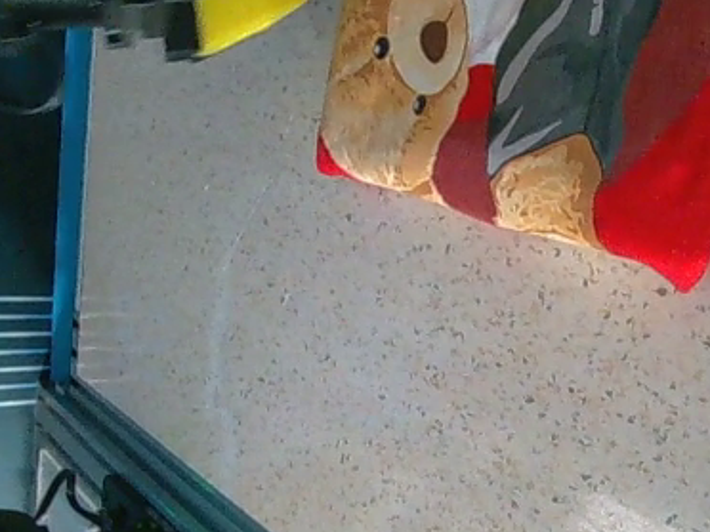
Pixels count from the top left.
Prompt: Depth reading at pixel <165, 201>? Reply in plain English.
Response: Pixel <165, 201> sits about 557 mm away.

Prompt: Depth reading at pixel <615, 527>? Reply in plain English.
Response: Approximately 255 mm.

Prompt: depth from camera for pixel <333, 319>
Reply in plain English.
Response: Somewhere near 393 mm.

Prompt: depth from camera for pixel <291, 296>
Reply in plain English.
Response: Close to 425 mm.

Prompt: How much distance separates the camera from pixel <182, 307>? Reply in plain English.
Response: I'd say 532 mm.

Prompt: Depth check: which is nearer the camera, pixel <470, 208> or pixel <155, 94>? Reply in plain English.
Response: Should be pixel <470, 208>.

